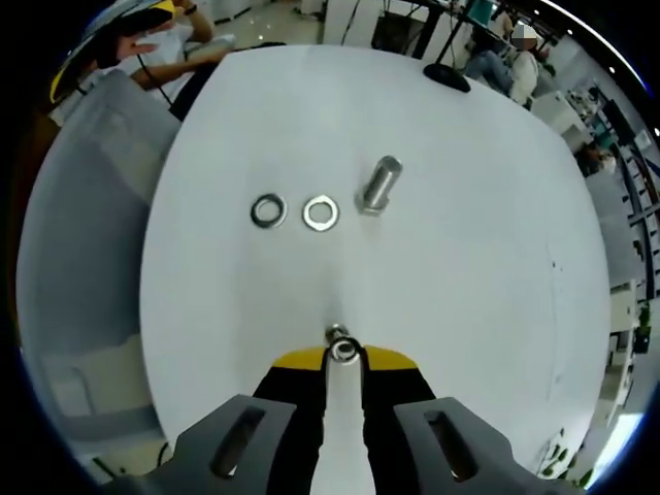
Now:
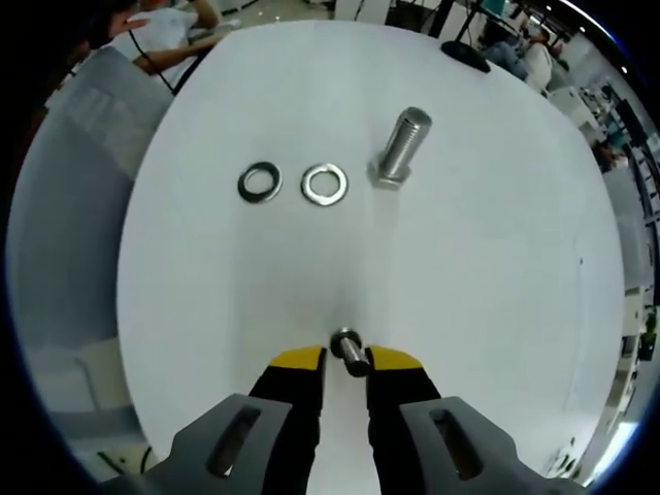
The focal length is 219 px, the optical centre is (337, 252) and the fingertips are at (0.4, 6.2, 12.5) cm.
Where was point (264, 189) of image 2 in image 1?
[272, 217]
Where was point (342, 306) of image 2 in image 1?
[337, 313]
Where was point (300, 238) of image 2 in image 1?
[302, 257]
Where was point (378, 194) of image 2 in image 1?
[364, 220]
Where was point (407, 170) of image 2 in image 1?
[386, 200]
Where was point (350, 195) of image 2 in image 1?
[340, 221]
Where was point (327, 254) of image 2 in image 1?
[324, 269]
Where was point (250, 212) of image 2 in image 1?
[260, 236]
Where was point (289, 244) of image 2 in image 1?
[294, 262]
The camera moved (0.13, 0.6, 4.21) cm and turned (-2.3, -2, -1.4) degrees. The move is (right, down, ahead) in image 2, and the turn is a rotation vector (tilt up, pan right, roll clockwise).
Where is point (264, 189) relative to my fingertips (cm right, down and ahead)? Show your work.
Same point in image 1: (272, 217)
Lens distortion: too large to triangulate
Depth by eye ≈ 15.3 cm
Right of the camera ≈ -5.5 cm
Down from the camera ≈ -4.7 cm
From the fingertips = (right, down, depth) − fingertips = (-5.5, -4.7, 15.3) − (0.4, 6.2, 12.5) = (-5.9, -10.9, 2.8) cm
Between the fingers? no
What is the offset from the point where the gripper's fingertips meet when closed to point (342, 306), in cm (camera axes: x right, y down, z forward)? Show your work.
Same point in image 1: (337, 313)
Lens distortion: small
With the camera's turn undone = (337, 313) rotated by (2.3, 2, 1.4) degrees = (343, 304)
Disparity in y = 304 − 306 = -2 px, too small to triangulate
Depth by eye ≈ 14.0 cm
Right of the camera = (x − centre x) × depth ÷ focal length = (342 − 337) × 14.0 ÷ 219 = 0.3 cm
Down from the camera = (y − centre y) × depth ÷ focal length = (306 − 252) × 14.0 ÷ 219 = 3.5 cm
From the fingertips = (right, down, depth) − fingertips = (0.3, 3.5, 14.0) − (0.4, 6.2, 12.5) = (-0.1, -2.7, 1.5) cm
Between the fingers? no
